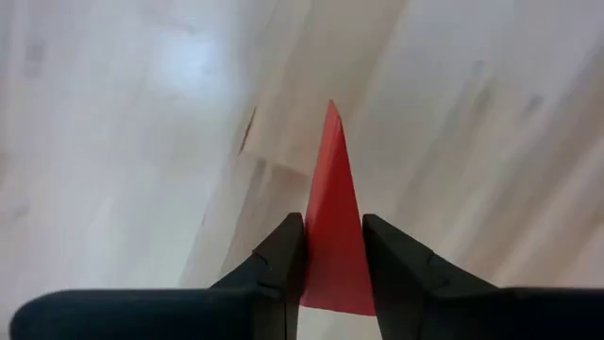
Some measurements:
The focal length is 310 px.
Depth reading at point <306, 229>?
0.094 meters
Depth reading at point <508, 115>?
0.142 meters
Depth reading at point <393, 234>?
0.084 meters
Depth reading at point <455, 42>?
0.124 meters
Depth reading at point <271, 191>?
0.136 meters
